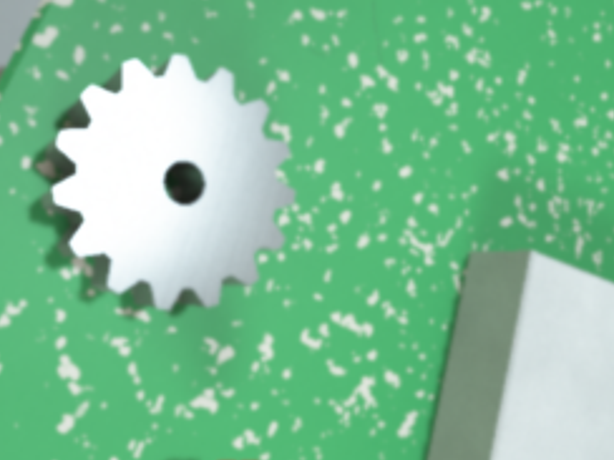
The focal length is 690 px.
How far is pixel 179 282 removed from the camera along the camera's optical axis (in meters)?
0.135

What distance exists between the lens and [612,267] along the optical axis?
224mm

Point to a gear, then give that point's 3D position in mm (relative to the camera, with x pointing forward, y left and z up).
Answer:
(132, 194), at (131, 34, 7)

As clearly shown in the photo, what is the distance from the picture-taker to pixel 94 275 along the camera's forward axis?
13.9 centimetres

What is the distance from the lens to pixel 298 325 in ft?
0.542

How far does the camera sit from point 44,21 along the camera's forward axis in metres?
0.138
